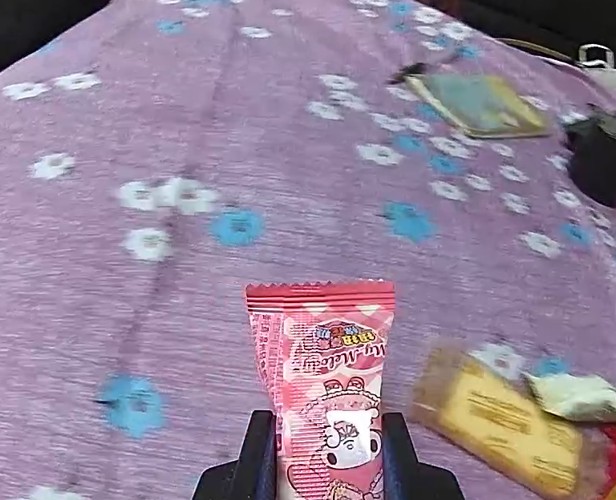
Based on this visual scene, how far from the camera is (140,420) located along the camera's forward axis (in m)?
0.153

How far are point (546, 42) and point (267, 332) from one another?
4.754ft

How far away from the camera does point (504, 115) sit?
0.376m

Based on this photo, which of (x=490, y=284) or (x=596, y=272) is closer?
(x=490, y=284)

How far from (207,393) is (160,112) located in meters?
0.174

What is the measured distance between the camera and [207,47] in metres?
0.343

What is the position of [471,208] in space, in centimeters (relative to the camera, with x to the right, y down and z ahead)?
(9.5, -2.5, 27.8)

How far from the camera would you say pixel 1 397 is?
0.143 m

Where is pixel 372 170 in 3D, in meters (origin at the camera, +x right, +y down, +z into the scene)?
(0.037, -0.046, 0.280)

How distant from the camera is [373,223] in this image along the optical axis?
247 mm

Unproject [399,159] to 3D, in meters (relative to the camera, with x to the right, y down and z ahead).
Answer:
(0.055, -0.056, 0.296)

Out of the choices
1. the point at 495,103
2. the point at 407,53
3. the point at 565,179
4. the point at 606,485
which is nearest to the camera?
the point at 606,485

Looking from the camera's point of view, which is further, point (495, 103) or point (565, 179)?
point (495, 103)

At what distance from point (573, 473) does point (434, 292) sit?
0.104 m

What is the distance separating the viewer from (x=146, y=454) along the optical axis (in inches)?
5.74

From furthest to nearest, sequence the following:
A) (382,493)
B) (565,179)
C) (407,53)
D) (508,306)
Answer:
(407,53), (565,179), (508,306), (382,493)

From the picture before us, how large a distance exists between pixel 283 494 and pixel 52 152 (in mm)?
206

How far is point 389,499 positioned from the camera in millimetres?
91

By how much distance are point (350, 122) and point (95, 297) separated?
0.201 meters

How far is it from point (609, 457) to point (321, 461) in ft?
0.515

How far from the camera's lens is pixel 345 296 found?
0.439 ft

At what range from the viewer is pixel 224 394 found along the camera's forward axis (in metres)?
0.168

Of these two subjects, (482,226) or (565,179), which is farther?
(565,179)
